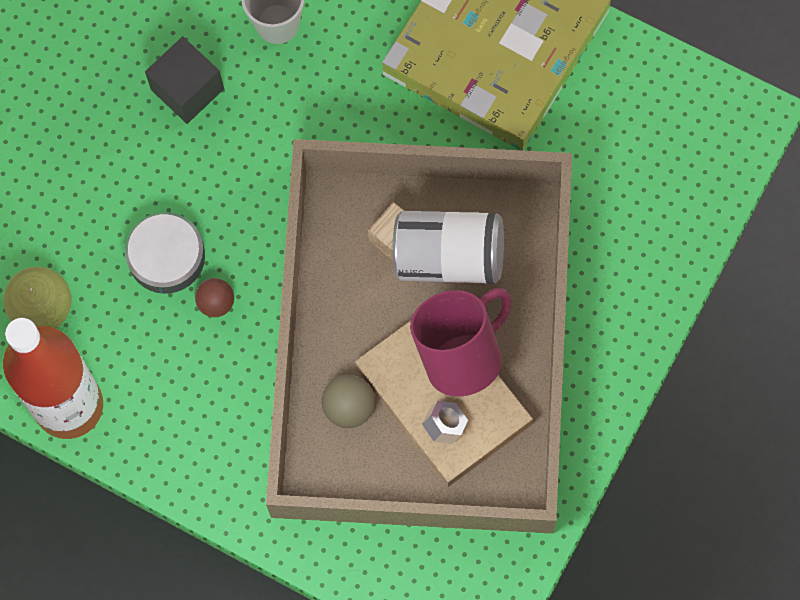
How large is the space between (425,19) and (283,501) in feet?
1.86

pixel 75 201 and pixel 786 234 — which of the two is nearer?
pixel 75 201

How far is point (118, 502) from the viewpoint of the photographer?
3251 mm

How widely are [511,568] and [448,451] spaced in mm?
140

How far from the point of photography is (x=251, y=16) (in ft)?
8.79

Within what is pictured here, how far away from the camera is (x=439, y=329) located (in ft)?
8.53

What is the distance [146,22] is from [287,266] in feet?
1.18

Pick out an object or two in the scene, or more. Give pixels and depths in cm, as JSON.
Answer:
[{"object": "ball", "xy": [214, 297], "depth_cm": 263.0}, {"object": "cup", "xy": [274, 18], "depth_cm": 275.6}]

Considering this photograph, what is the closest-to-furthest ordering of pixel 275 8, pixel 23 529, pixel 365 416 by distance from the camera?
pixel 365 416 < pixel 275 8 < pixel 23 529

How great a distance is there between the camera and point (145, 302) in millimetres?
2674

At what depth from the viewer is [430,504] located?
253.1cm

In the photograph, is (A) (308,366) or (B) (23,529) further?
(B) (23,529)

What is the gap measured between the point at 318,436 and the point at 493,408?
7.50 inches

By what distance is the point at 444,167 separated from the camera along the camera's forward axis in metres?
2.67

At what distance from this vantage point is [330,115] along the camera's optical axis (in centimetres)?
272.8

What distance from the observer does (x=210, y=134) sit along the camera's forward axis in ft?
8.94

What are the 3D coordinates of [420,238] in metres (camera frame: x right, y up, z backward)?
(0.021, 0.064, -2.563)

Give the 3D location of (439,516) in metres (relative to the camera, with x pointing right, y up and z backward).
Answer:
(0.041, -0.224, -2.540)
